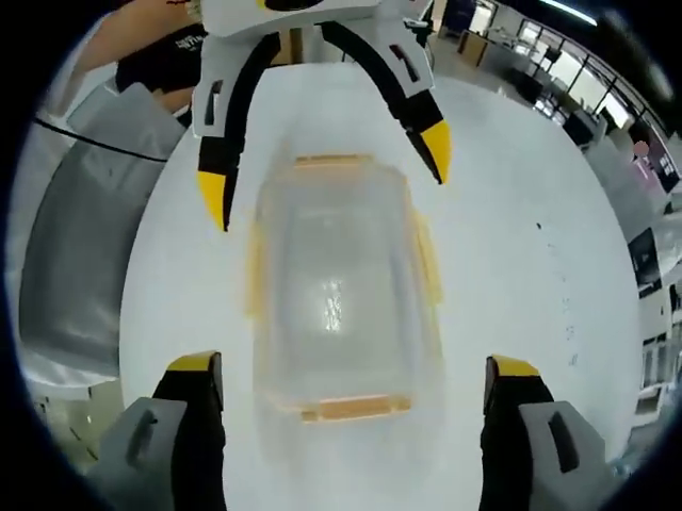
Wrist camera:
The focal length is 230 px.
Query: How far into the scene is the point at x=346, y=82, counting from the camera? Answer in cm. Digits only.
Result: 35.3
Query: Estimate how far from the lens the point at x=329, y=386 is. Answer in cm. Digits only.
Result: 16.7
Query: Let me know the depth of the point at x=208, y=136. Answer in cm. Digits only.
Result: 9.3
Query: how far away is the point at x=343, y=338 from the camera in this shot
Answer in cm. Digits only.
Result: 18.4
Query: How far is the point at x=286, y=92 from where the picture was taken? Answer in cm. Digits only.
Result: 33.0
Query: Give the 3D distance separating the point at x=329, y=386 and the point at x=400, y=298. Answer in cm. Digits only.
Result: 10.0
